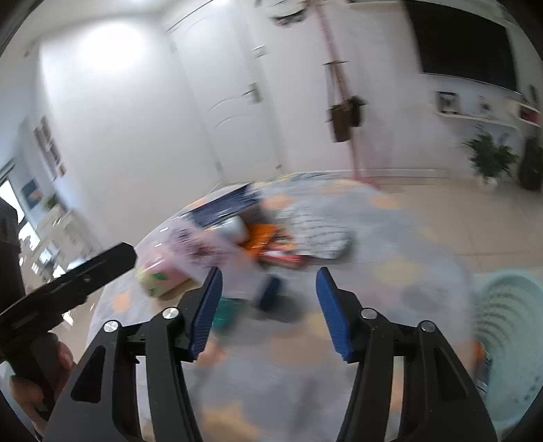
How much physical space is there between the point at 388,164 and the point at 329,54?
3.401 ft

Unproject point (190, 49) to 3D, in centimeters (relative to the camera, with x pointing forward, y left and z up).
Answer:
(152.2, 82.0, 174.4)

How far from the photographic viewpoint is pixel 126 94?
4.216ft

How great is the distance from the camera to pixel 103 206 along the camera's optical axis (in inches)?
51.58

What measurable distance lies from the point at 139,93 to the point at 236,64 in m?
0.94

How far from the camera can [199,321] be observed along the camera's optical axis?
3.10 inches

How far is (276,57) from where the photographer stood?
137.4 cm

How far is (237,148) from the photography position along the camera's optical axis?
2.16 metres

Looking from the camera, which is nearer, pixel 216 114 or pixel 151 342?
pixel 151 342

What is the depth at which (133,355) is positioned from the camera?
6.1 centimetres

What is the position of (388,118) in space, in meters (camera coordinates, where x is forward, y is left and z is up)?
(1.365, -0.926, 0.809)

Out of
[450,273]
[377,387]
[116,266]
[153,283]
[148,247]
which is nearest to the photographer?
[377,387]

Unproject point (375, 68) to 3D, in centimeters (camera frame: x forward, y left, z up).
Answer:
(114.7, -77.9, 114.1)

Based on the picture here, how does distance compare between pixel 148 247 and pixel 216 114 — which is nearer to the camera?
pixel 148 247

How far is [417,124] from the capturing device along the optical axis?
1.27 meters

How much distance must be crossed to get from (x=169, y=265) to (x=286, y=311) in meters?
0.16

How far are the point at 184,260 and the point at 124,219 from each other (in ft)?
5.68

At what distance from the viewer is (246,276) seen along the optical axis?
0.686 ft

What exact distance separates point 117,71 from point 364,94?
82.14 inches

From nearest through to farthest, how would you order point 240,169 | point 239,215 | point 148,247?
point 239,215 < point 148,247 < point 240,169

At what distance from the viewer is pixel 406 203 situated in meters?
1.34

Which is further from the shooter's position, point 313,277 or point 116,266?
point 313,277

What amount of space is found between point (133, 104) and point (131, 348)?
81.27 inches
